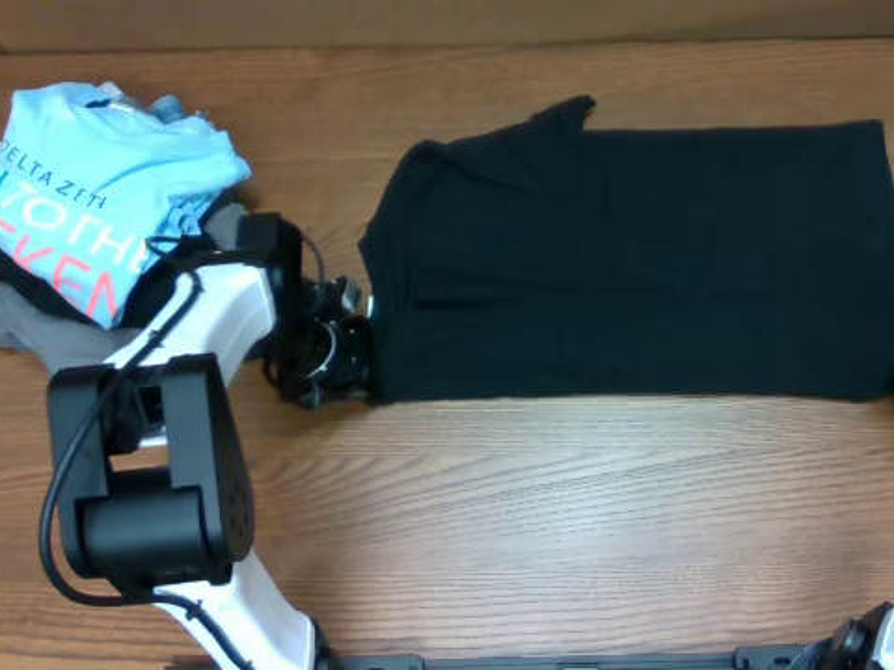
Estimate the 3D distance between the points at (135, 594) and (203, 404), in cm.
13.1
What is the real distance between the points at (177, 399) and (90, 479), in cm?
6.5
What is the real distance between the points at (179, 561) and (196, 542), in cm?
1.8
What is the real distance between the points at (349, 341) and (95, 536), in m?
0.378
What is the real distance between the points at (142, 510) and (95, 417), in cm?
5.8
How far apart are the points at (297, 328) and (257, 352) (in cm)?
4.0
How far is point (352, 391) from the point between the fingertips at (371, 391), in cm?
8.1
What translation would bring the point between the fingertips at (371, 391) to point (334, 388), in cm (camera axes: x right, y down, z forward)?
-2.1, -0.9, -7.9
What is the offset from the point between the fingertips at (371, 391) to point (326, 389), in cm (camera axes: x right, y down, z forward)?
-2.5, -0.8, -9.4
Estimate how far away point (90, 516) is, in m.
0.477
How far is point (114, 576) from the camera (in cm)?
48.9
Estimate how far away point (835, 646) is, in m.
0.724
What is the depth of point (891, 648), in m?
0.655
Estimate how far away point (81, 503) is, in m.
0.481
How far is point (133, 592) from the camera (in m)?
0.506
